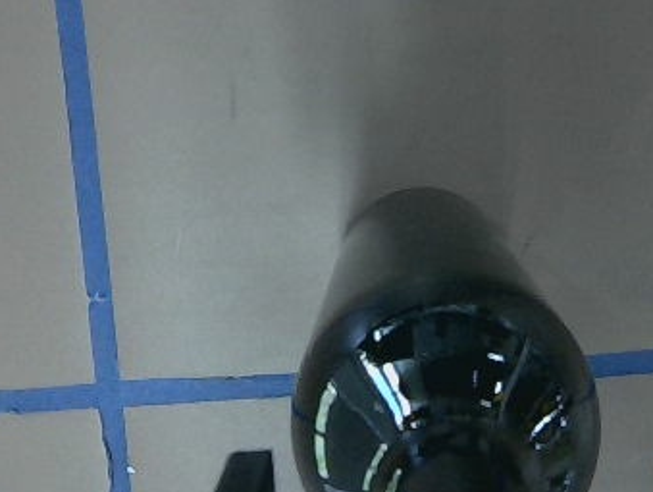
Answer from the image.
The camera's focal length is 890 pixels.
Question: Does the point at (324,361) appear closer to the camera than the point at (621,45) in this picture? True or false?
Answer: true

Question: Please tell me the depth of the point at (515,56) as seen from the camera. Tell me briefly.
Answer: Close to 335 millimeters.

Question: Are the camera and the point at (259,298) separated by more than 160 millimeters? True or false?
Answer: true

Question: Identify whichever of the point at (85,172) and the point at (511,290) lies farther from the camera. Tell me briefly.
Answer: Farther: the point at (85,172)

Question: How far away from the viewer does the point at (255,313) sit? Tell me briefly.
Answer: Estimated at 363 millimeters.

